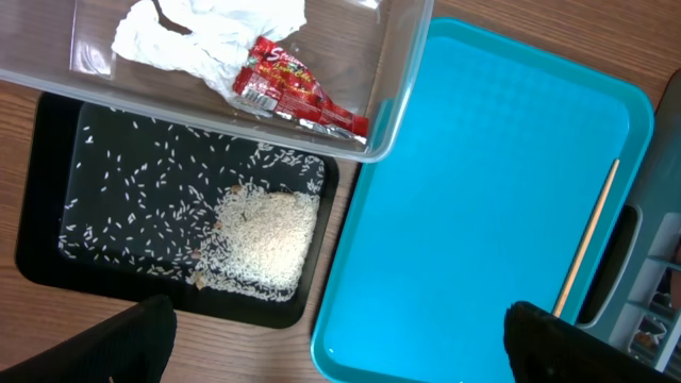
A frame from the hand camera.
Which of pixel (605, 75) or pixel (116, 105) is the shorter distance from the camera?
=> pixel (116, 105)
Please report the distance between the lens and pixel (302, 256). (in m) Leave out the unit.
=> 0.376
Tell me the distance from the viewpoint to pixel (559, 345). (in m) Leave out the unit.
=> 0.073
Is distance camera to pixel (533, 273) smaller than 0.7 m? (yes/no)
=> yes
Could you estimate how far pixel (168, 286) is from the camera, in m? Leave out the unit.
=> 0.366
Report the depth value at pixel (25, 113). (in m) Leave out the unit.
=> 0.327
